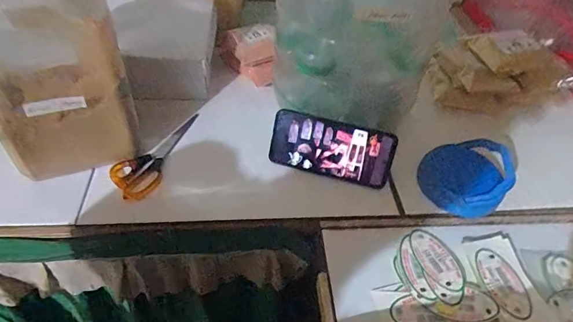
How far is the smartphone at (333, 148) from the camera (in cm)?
51.6
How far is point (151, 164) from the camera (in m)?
0.526
